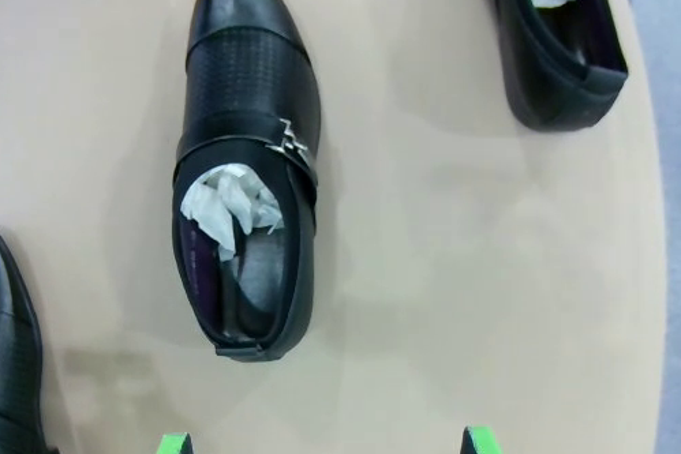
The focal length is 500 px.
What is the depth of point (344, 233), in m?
0.342
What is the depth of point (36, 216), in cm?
35.6
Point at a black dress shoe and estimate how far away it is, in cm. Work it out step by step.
Pixel: (253, 109)
Opposite edges: (177, 160), (313, 166)
Size in the image = √((313 - 177)² + (166 - 160)²) = 136 px
Actual size ≈ 7.6 cm
Depth = focal length · actual size / size in the image = 500 · 7.6 / 136 = 27.9 cm
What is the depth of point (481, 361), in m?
0.349
